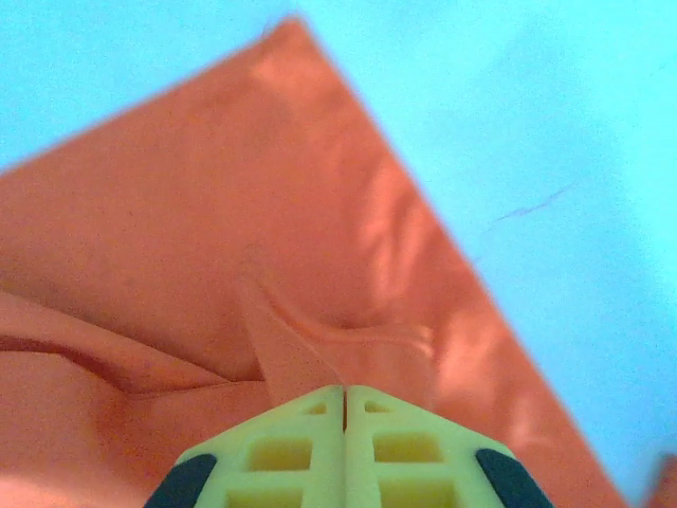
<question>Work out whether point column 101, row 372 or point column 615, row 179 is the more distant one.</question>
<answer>point column 615, row 179</answer>
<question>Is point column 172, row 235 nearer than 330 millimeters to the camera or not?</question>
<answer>yep</answer>
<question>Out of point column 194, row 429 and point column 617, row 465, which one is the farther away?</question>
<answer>point column 617, row 465</answer>
